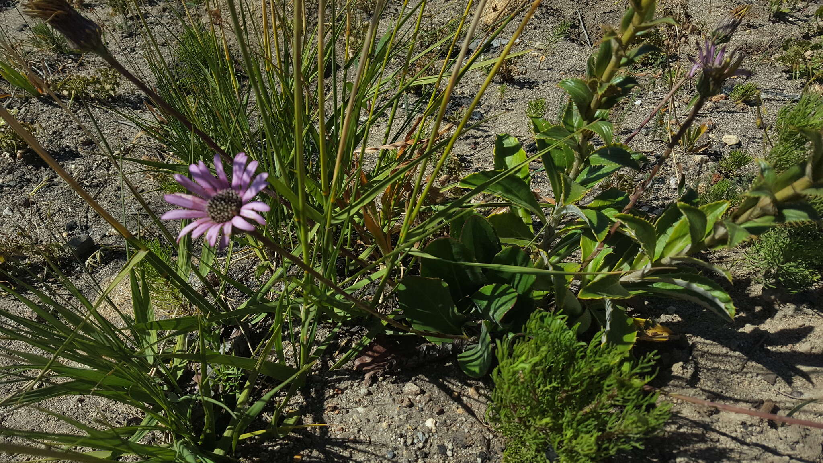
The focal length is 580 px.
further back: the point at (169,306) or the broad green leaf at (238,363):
the point at (169,306)
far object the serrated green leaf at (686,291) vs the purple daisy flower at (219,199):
the serrated green leaf
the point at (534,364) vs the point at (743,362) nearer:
the point at (534,364)
